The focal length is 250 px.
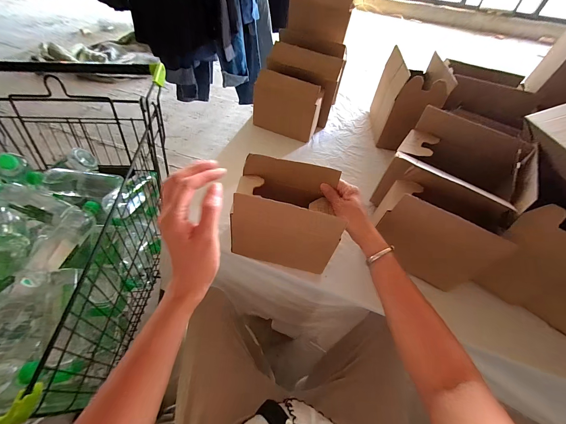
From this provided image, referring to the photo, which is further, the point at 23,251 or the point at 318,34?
the point at 318,34

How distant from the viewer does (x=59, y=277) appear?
1.646ft

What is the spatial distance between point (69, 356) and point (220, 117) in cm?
200.3

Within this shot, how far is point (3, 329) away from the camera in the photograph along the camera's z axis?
19.02 inches

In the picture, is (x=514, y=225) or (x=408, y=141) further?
(x=408, y=141)

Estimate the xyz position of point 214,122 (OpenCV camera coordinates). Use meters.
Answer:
(-0.571, -0.746, 2.088)

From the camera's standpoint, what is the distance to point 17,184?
0.62 metres

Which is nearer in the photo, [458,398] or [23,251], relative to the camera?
[458,398]

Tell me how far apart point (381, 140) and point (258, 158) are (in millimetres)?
501

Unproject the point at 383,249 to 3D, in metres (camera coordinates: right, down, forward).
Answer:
(0.171, 0.063, 0.427)

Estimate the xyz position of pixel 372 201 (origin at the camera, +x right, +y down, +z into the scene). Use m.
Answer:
(0.235, -0.028, 0.658)

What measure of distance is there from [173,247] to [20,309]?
1.586ft

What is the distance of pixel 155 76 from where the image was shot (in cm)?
65.1

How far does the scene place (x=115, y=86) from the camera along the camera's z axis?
225.4 cm

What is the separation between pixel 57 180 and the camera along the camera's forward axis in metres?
0.62

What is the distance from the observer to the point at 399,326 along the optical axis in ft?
1.21

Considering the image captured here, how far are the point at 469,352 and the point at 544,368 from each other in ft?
0.40

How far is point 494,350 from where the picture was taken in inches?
21.21

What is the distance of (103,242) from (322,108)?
693mm

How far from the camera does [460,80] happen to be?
2.203 ft

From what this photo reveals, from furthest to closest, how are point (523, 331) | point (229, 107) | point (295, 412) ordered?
1. point (229, 107)
2. point (523, 331)
3. point (295, 412)

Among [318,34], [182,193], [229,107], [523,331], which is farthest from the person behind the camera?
[229,107]

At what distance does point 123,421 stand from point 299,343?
95.3 centimetres
